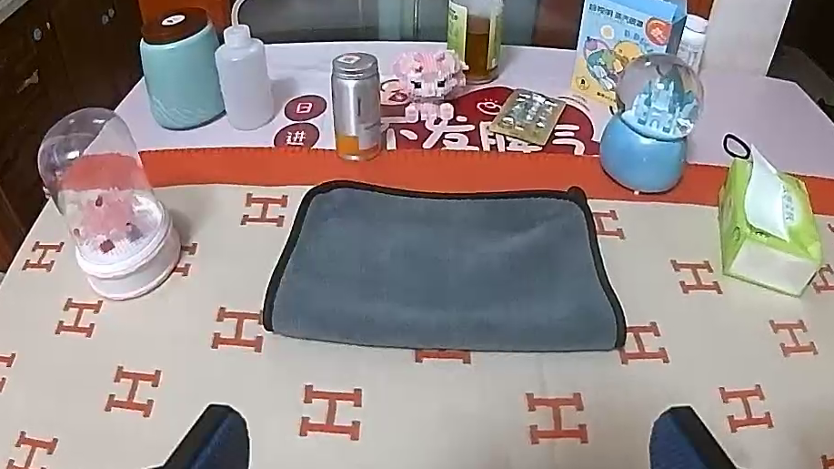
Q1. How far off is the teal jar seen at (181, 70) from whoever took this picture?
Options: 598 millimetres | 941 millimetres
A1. 598 millimetres

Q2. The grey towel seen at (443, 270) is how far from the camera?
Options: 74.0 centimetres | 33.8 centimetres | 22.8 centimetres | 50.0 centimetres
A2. 50.0 centimetres

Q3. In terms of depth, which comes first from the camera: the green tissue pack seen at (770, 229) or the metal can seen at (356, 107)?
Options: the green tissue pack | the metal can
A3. the green tissue pack

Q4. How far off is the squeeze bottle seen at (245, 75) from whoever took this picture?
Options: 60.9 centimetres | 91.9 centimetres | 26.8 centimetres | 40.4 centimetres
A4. 60.9 centimetres

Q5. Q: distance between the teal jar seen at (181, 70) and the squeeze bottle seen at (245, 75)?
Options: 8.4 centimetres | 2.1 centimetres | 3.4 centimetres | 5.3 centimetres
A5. 8.4 centimetres

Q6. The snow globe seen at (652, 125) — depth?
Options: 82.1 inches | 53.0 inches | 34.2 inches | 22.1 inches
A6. 22.1 inches

